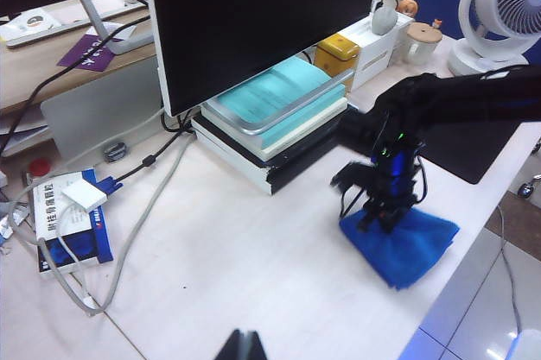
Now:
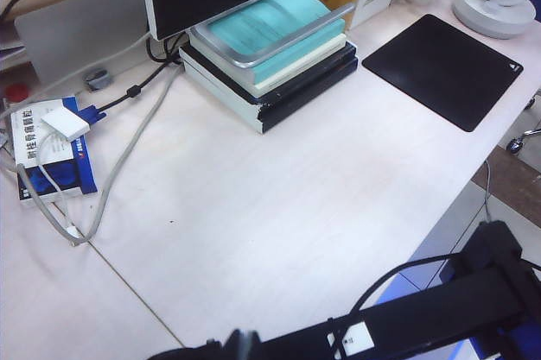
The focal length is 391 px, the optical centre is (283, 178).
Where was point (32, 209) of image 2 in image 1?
[50, 280]
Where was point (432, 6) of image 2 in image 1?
[428, 65]
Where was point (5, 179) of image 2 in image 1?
[26, 251]
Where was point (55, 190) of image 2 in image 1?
[73, 261]
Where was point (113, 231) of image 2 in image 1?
[128, 300]
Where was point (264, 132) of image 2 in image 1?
[272, 193]
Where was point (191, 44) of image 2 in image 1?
[202, 114]
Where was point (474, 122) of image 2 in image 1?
[478, 174]
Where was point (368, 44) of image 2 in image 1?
[369, 104]
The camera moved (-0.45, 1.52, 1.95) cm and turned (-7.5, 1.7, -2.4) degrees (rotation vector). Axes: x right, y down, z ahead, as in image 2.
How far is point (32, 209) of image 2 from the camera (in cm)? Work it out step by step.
Same point in image 1: (50, 280)
Lens distortion: small
Corrected for the turn = (50, 280) rotated by (7.5, -1.7, 2.4) degrees = (37, 218)
Disparity in y = 218 - 209 = 9 px, too small to triangulate
Depth ~ 56.0 cm
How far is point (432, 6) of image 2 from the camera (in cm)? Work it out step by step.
Same point in image 1: (428, 65)
Lens distortion: small
Corrected for the turn = (428, 65) rotated by (7.5, -1.7, 2.4) degrees = (427, 15)
Disparity in y = 15 - 6 = 9 px, too small to triangulate
Depth ~ 105.1 cm
